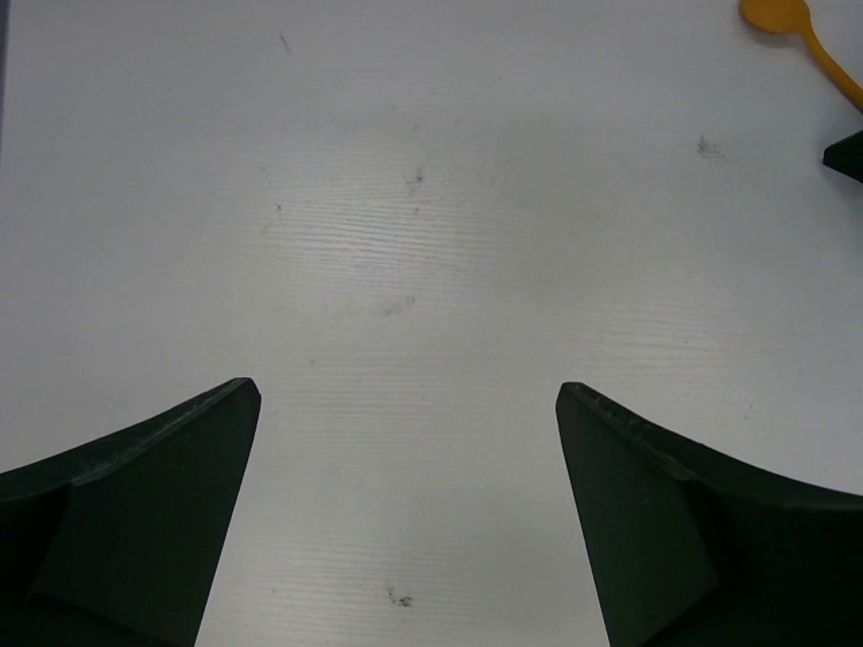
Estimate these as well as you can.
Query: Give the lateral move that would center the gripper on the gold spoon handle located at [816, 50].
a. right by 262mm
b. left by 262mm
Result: a
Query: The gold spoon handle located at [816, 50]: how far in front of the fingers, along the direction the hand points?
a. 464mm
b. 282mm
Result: b
